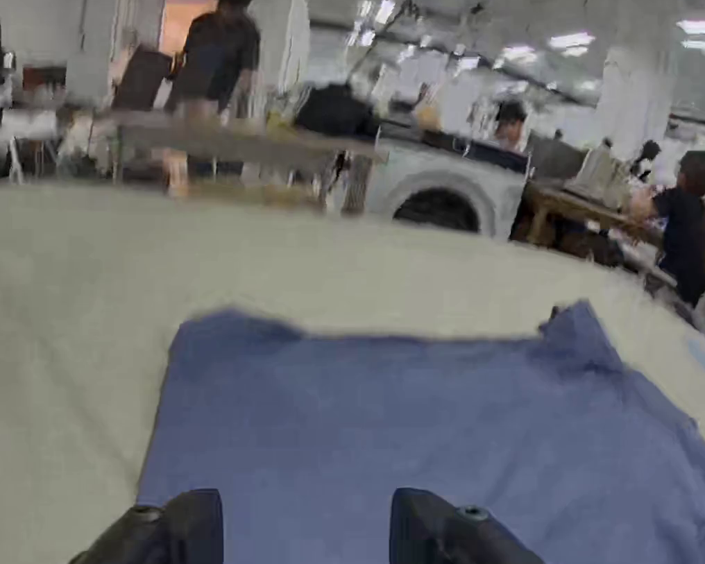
The range offset of point (434, 223) beyond point (624, 486) is 1.08m.
The range offset of point (579, 234) beyond point (342, 91) is 0.22m.
In the real scene, point (579, 234) and point (624, 486) are separated by 1.35m, point to point.
From the viewpoint of this photo, point (620, 224) is 1.39m away.
In this image, the depth of point (641, 221) is roughly 1.36m.
